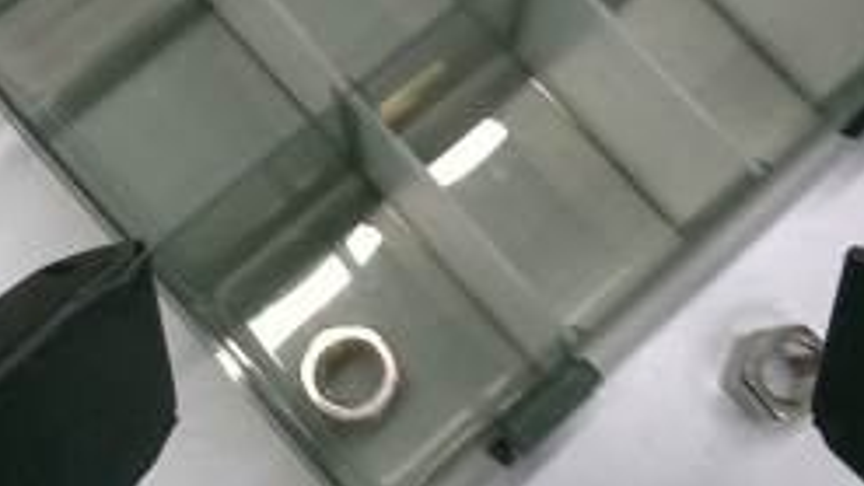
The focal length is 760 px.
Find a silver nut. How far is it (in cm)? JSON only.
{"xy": [774, 365], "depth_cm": 18.0}
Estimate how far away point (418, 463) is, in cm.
17.4
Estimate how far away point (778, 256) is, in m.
0.184
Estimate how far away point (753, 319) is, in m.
0.182
